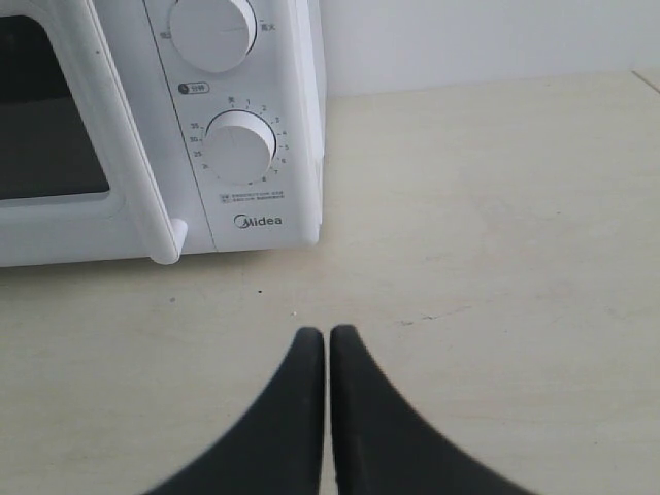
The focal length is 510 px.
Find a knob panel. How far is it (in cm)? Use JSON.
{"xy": [239, 147], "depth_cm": 32.7}
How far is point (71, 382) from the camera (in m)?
0.34
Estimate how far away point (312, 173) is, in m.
0.37
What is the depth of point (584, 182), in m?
0.47
